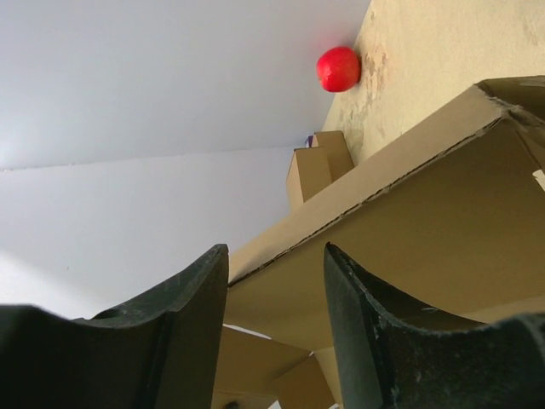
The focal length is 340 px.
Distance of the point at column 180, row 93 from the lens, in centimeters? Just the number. 68.0
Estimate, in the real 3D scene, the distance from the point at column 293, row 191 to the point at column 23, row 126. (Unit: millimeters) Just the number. 593
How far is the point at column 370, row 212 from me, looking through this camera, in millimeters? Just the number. 161
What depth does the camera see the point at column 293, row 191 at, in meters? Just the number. 0.707
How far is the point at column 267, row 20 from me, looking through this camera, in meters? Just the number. 0.536
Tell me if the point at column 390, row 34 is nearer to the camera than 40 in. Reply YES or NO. YES
